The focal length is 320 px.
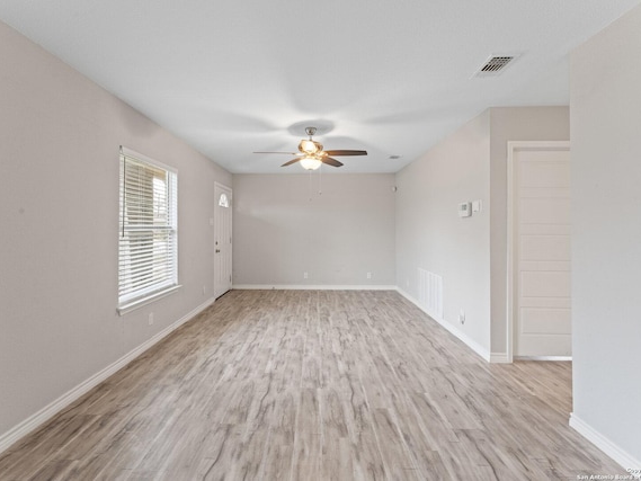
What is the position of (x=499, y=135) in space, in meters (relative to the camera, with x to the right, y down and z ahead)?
(1.82, -1.07, 3.35)

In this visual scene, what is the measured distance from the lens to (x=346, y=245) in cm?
742

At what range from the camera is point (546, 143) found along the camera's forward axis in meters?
3.34

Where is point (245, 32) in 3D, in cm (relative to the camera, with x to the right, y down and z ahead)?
(-48, -133, 206)

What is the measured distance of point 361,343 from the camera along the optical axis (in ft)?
12.8

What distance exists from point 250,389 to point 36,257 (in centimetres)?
184

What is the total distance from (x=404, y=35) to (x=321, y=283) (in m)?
5.82

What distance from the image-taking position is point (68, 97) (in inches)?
96.5

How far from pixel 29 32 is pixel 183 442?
9.11ft

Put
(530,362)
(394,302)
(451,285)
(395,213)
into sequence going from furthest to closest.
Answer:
(395,213), (394,302), (451,285), (530,362)

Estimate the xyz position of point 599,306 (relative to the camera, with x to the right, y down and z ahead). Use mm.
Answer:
(1749, 417, 2078)

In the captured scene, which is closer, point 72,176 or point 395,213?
point 72,176

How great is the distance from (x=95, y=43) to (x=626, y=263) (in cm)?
360

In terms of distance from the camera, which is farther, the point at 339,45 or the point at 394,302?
the point at 394,302

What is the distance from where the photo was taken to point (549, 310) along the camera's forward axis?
11.3 feet

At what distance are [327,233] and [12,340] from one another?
19.3 ft

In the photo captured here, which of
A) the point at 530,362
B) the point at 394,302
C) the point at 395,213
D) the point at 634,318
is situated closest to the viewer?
the point at 634,318

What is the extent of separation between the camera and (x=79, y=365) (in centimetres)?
255

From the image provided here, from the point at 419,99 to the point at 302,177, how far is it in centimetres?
437

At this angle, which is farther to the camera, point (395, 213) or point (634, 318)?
point (395, 213)

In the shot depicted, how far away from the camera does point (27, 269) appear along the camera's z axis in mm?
2095

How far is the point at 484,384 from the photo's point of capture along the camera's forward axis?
287 centimetres

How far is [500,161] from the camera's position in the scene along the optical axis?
336cm
